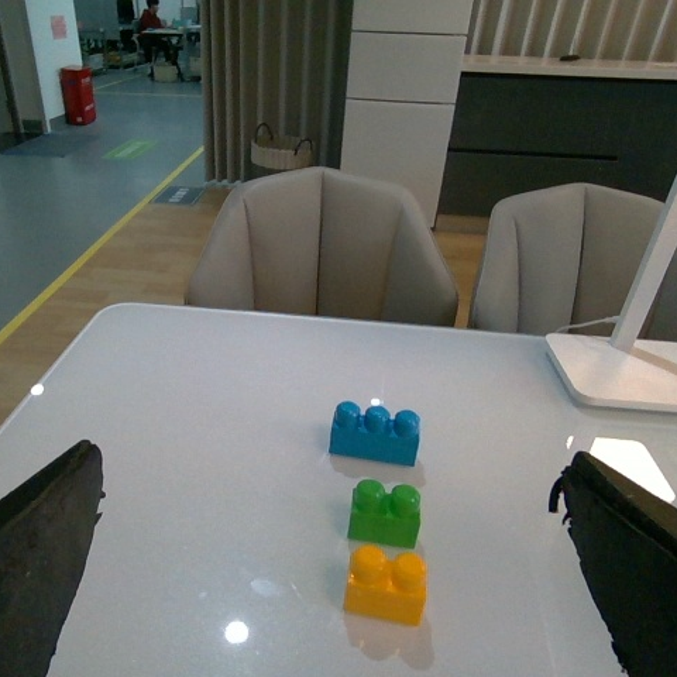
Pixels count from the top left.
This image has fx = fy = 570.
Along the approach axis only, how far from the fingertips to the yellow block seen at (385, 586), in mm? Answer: Still 208 mm.
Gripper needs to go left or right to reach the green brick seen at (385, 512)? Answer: right
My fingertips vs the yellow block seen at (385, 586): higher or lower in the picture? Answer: In the picture, the fingertips appear higher than the yellow block seen at (385, 586).
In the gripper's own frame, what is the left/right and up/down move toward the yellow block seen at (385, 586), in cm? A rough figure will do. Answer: Move 8 cm right and 31 cm down.
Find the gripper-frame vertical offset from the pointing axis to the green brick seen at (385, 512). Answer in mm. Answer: Shift 310 mm down.
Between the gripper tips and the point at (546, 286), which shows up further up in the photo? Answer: In the photo, the point at (546, 286) appears further up.
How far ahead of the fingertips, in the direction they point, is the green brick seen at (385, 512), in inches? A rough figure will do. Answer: Looks like 11 in.
